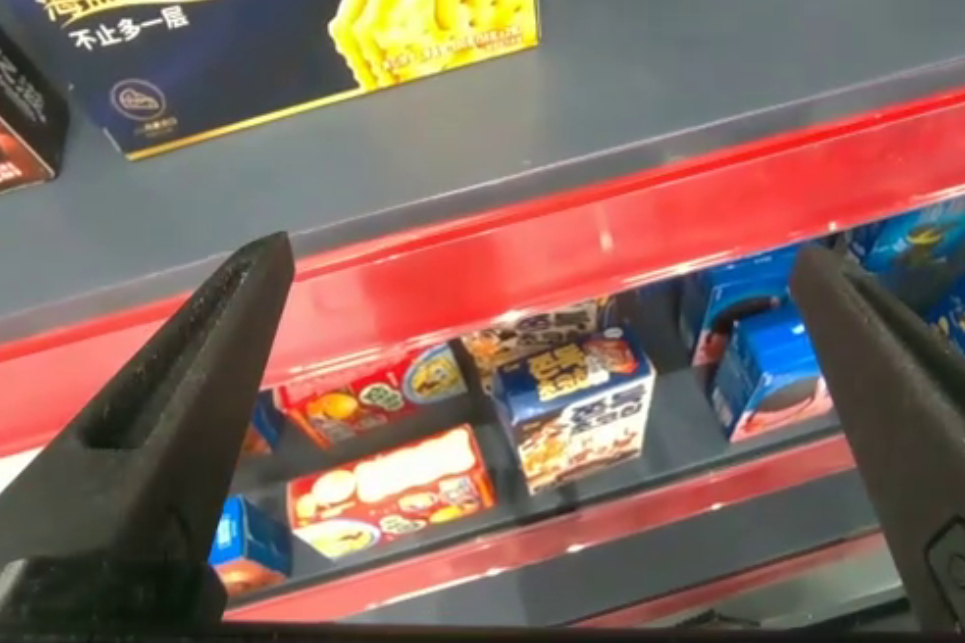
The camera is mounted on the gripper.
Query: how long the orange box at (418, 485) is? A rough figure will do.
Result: 15 centimetres
